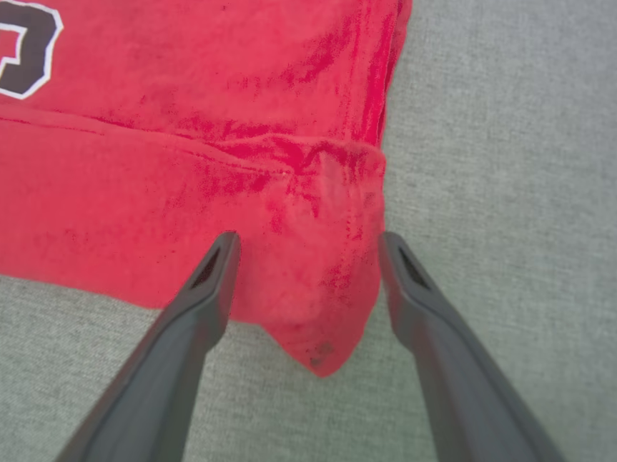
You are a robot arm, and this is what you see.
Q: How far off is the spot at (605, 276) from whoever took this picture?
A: 13.7 cm.
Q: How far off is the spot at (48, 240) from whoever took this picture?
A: 12.4 cm.
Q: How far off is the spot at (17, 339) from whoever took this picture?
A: 12.2 cm.
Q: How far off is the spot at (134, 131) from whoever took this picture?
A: 13.1 cm.
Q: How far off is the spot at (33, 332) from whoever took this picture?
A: 12.3 cm.
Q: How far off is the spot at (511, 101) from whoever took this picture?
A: 15.2 cm.
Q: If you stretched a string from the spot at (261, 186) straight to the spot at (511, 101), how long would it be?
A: 11.7 cm.
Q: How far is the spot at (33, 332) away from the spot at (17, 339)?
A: 0.6 cm.
